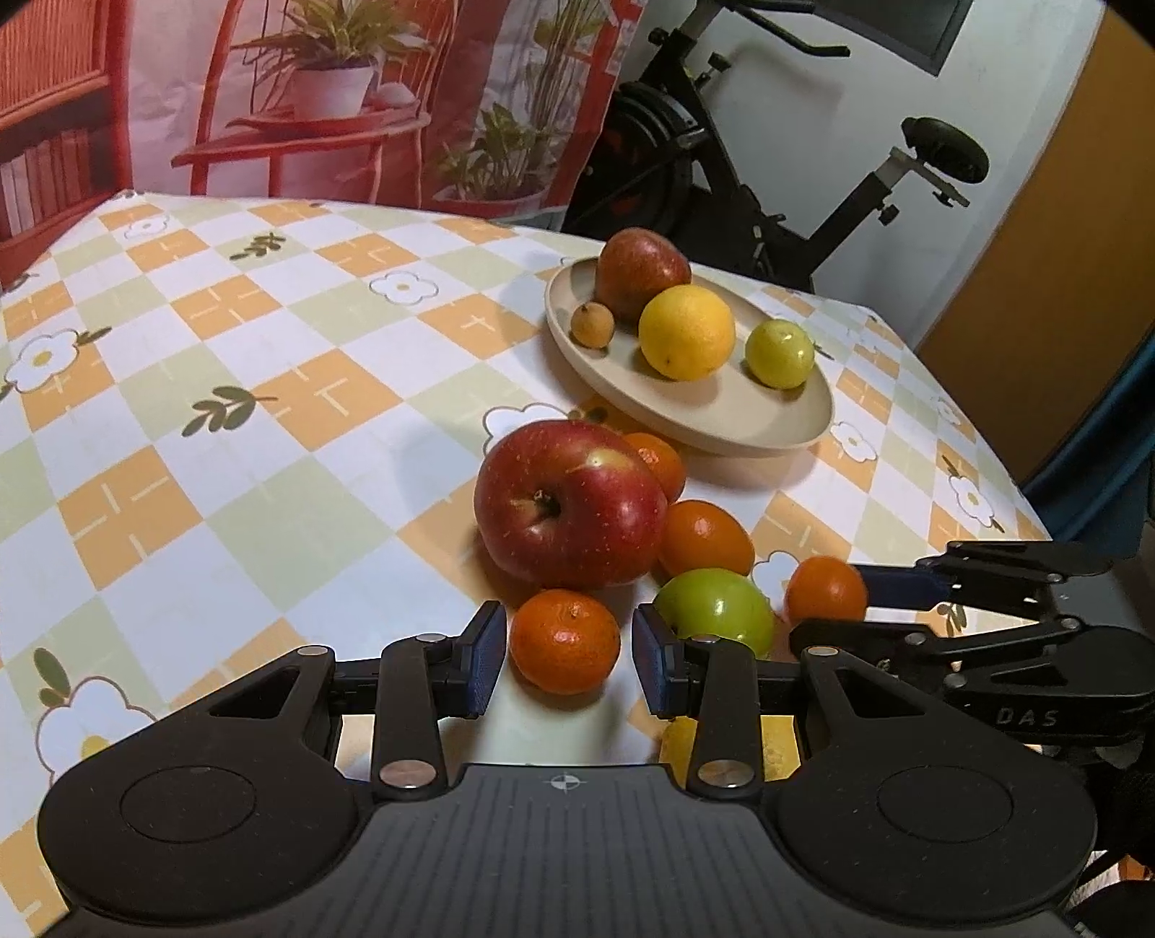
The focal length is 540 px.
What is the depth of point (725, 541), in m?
0.208
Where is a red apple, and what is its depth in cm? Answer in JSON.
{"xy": [567, 503], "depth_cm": 17.1}
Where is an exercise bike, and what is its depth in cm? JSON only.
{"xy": [659, 128], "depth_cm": 108.1}
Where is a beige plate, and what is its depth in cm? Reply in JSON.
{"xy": [728, 415], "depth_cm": 31.3}
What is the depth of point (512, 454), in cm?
18.0
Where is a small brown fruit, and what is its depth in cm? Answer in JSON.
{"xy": [591, 324], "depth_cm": 30.2}
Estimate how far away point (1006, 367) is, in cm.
65.8
